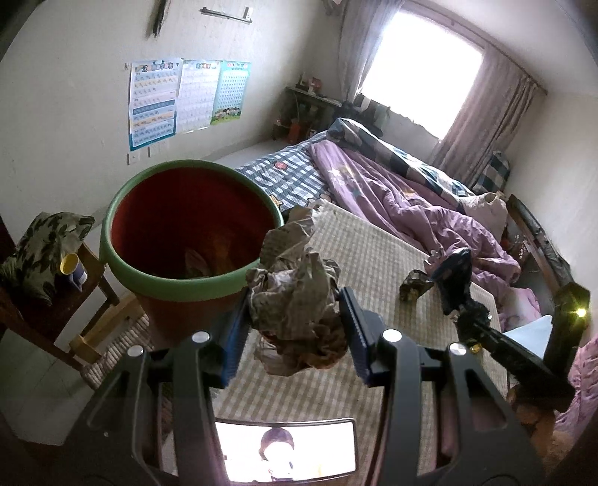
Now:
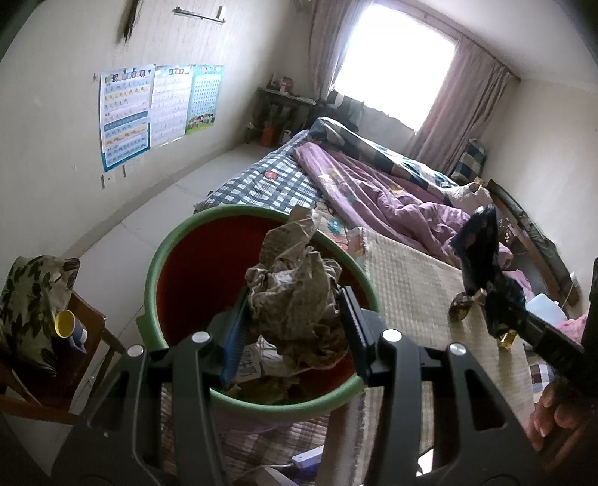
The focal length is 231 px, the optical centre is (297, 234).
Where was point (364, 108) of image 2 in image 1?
[390, 113]
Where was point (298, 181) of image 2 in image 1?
[307, 174]
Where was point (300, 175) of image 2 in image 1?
[310, 168]
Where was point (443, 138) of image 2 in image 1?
[467, 148]
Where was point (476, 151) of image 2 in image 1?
[500, 164]
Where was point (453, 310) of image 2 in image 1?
[404, 289]
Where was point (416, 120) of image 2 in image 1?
[441, 129]
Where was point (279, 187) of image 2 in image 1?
[286, 177]
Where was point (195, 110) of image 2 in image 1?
[221, 103]
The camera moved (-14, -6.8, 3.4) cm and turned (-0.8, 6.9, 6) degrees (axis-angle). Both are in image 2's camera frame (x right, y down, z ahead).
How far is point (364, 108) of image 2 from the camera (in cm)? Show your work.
Same point in image 1: (390, 113)
Lens distortion: too large to triangulate
Depth ≈ 242.4 cm
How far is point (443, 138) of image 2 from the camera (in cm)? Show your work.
Same point in image 1: (467, 148)
Lens distortion: too large to triangulate
Depth ≈ 224.4 cm
